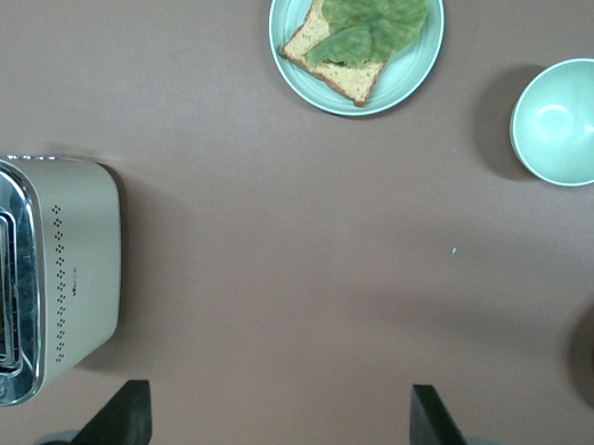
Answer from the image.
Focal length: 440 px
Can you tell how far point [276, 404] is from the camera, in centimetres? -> about 60.2 cm
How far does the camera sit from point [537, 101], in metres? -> about 0.504 m
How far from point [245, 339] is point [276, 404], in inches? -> about 4.0 in
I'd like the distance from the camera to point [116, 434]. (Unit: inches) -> about 4.9 in
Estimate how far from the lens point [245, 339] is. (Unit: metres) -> about 0.595 m
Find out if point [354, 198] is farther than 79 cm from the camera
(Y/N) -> N
